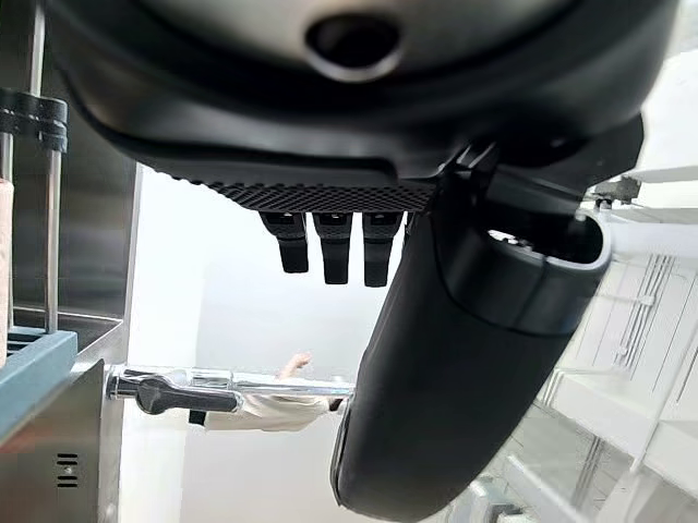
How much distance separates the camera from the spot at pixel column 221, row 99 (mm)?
45
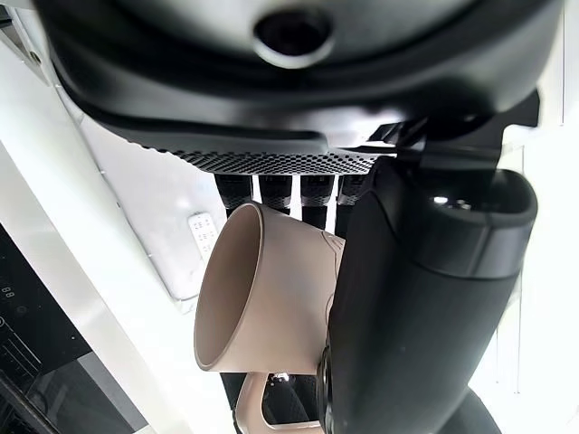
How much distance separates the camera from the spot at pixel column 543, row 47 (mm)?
42
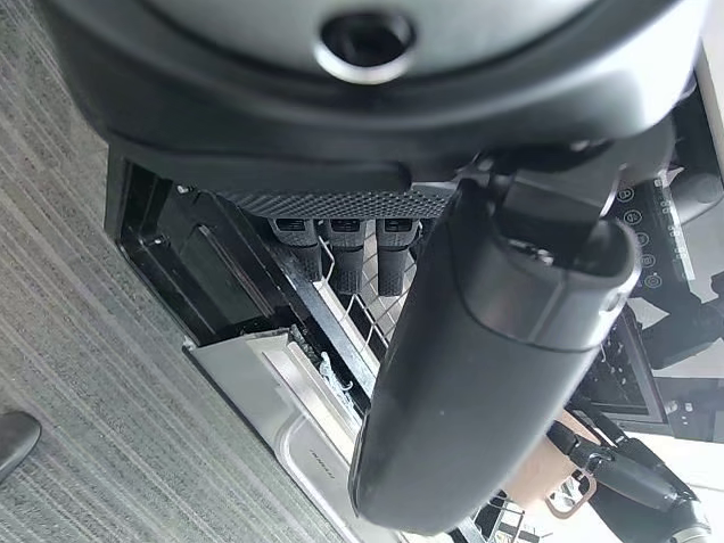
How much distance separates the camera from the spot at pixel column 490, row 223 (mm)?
52
